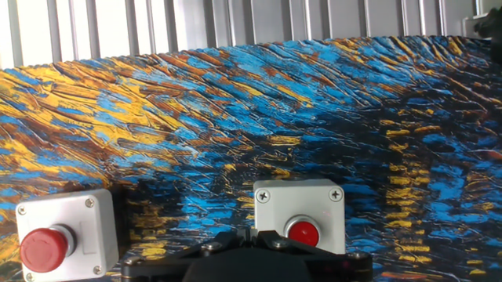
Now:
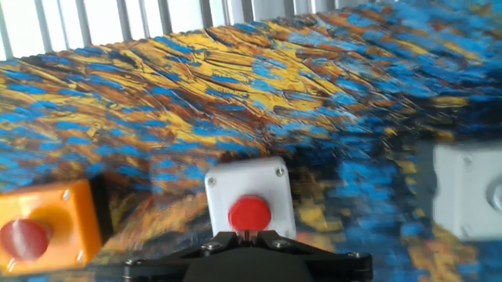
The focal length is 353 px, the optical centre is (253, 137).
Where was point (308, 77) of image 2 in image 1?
[152, 112]
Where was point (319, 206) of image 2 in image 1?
[161, 240]
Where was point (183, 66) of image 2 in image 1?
[30, 96]
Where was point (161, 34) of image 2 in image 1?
[12, 66]
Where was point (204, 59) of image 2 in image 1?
[51, 90]
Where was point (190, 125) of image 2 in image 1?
[35, 154]
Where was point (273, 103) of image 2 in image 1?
[117, 135]
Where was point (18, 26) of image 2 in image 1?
out of view
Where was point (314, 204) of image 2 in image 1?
[155, 237]
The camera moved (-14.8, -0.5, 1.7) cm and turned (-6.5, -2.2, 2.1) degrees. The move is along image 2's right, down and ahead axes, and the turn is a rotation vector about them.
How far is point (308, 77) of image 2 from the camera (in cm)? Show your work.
In image 1: (152, 112)
Lens distortion: small
Corrected for the turn = (152, 112) rotated by (6.5, 2.2, -2.1) degrees = (164, 75)
Parallax in x = 164 - 308 = -144 px
Pixels from centre = 164 - 253 = -89 px
Depth = (focal length * move right - pixels from centre * move ahead) / parallax = (353 * (-14.8) - (-89) * 1.7) / (-144) = (-5224.4 - (-151.3)) / (-144) = -5073.1 / (-144) = 35.2 cm
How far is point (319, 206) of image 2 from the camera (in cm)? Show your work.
In image 1: (161, 240)
Lens distortion: small
Corrected for the turn = (161, 240) rotated by (6.5, 2.2, -2.1) degrees = (181, 200)
Parallax in x = 181 - 319 = -138 px
Pixels from centre = 181 - 253 = -72 px
Depth = (focal length * move right - pixels from centre * move ahead) / parallax = (353 * (-14.8) - (-72) * 1.7) / (-138) = (-5224.4 - (-122.4)) / (-138) = -5102 / (-138) = 37.0 cm
